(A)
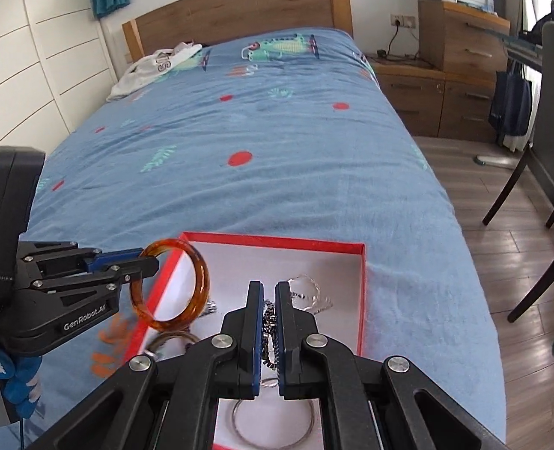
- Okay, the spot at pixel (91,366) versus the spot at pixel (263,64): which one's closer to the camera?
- the spot at pixel (91,366)
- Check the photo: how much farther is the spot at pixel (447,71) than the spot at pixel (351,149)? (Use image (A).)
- 592 mm
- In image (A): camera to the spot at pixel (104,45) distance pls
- 1396 mm
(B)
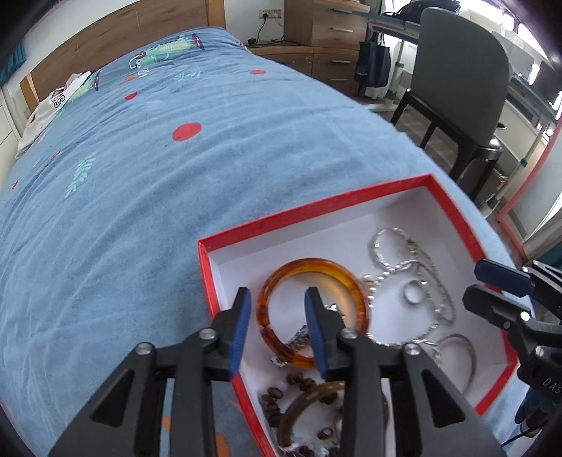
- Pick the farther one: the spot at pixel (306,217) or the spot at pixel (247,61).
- the spot at pixel (247,61)
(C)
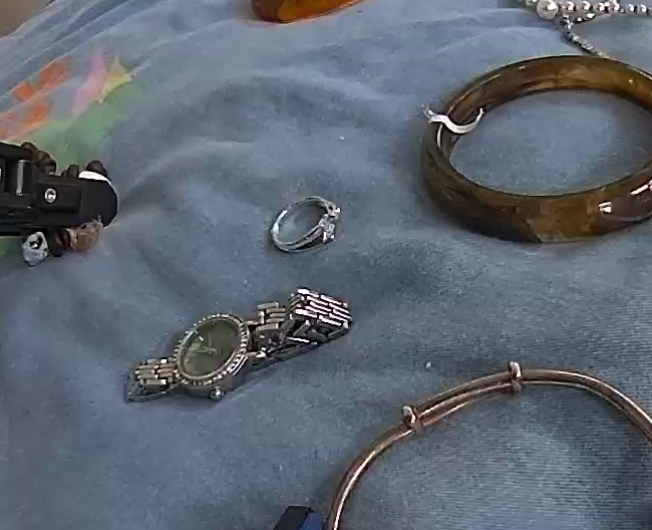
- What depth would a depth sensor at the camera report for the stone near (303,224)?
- 176 mm
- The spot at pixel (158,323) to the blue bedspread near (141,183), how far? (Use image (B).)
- 160 mm
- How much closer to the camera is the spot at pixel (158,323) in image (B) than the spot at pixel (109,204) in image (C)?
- 86 mm
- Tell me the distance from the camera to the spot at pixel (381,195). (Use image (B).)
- 156 mm
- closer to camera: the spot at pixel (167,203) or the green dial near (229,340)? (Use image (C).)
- the green dial near (229,340)
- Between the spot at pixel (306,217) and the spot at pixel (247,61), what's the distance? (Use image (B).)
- 658 mm
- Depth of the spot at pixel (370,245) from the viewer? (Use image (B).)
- 163 mm
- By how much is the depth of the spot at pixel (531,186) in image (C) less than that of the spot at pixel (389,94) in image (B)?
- 1088 mm
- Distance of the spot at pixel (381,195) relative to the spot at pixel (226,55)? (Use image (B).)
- 825 mm
